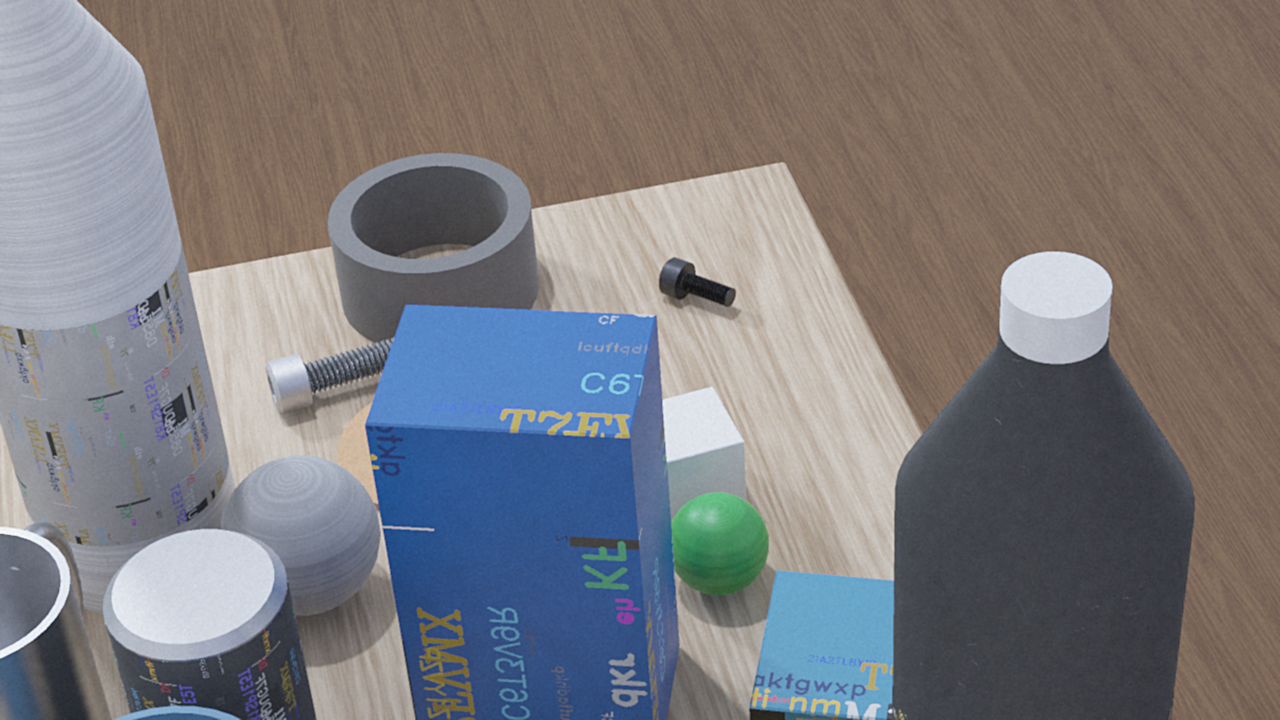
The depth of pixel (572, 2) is 272.4 centimetres.
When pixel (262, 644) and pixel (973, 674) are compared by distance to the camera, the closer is pixel (973, 674).
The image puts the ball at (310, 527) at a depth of 99.1 centimetres.
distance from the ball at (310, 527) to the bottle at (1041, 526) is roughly 39.1 centimetres
